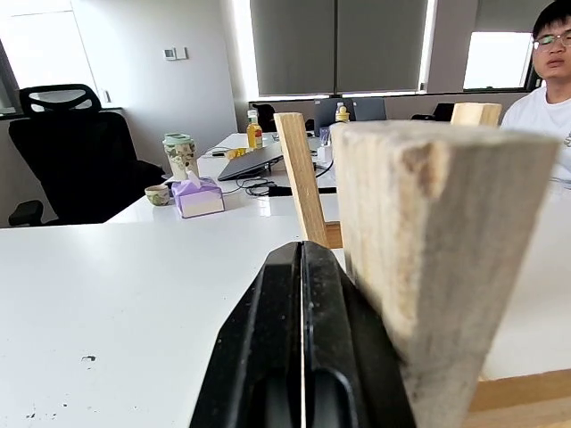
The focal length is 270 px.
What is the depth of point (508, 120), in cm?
103.3
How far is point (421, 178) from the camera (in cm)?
4.6
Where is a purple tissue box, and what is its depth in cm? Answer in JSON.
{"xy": [194, 201], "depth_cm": 61.4}
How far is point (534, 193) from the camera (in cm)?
5.0
